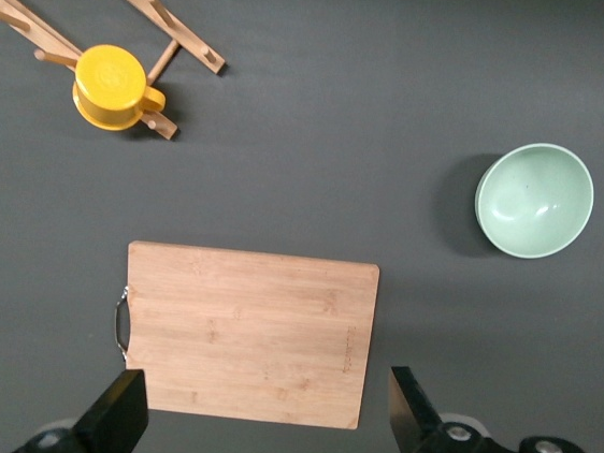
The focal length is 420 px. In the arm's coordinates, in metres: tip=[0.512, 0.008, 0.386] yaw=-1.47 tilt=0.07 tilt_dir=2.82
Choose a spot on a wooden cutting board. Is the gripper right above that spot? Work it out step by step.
Wooden cutting board: pixel (243, 335)
Where the gripper would land: (296, 239)
Error right in the image ~ -0.076 m
Error up in the image ~ -0.131 m
Image right, in the arm's axes = (cos(yaw), sin(yaw)) = (cos(-1.47), sin(-1.47)) = (0.101, -0.995)
Image up, in the arm's axes = (-sin(yaw), cos(yaw)) = (0.995, 0.101)
Move = error right * image right + error up * image up = -0.076 * (0.101, -0.995) + (-0.131) * (0.995, 0.101) = (-0.138, 0.062) m
Target = tip + move = (0.512, 0.008) + (-0.138, 0.062) = (0.374, 0.070) m
Length of the move = sqrt((-0.138)**2 + 0.062**2) = 0.151 m
Lined up (within 0.02 m)? 0.151 >= 0.02, so no
